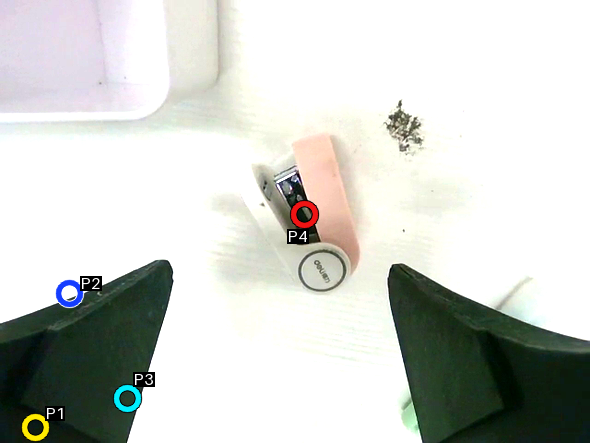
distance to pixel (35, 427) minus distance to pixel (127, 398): -3.7 cm
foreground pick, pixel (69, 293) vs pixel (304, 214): pixel (304, 214)
